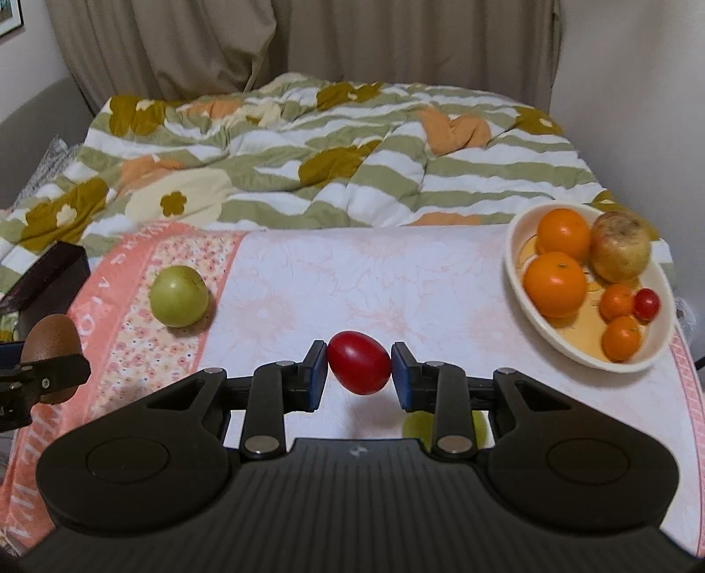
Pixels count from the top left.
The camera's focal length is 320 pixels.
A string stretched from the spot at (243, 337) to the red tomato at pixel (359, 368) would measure 16.0 cm.
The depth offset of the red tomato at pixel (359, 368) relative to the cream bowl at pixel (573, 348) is -6.6 cm.
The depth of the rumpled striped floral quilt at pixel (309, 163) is 71.3 cm.
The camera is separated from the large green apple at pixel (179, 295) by 23.8 cm.
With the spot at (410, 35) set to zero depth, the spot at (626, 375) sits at -82.2 cm.
